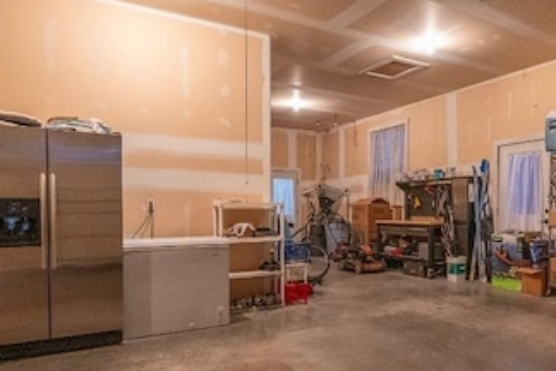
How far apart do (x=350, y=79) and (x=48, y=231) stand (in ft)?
16.9

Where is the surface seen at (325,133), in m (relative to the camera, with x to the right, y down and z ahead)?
(1.38, -1.36, 11.91)

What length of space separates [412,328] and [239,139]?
3026 mm

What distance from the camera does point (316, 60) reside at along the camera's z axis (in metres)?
6.71

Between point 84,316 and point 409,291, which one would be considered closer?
point 84,316

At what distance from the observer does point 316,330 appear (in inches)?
164

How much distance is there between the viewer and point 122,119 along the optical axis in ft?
16.7

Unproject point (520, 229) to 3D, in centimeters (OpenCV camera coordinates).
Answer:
(389, 69, 643)

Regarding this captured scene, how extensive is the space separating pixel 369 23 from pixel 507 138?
10.6ft

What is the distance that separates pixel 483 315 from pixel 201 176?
3.58 metres

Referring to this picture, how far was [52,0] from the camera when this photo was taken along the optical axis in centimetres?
489

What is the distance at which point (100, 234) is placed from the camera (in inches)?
162

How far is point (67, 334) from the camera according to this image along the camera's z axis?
13.0ft

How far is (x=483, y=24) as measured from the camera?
197 inches

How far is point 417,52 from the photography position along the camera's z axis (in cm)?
605

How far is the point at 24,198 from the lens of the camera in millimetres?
3932

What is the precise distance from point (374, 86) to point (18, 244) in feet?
19.3

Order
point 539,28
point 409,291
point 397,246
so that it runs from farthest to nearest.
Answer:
1. point 397,246
2. point 409,291
3. point 539,28

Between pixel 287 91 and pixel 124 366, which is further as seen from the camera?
pixel 287 91

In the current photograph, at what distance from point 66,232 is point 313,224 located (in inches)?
283

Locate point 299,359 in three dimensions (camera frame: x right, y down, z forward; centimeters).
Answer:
(19, 137, 338)

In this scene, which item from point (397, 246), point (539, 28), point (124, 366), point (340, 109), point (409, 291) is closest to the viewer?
point (124, 366)

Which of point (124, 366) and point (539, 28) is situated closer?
point (124, 366)
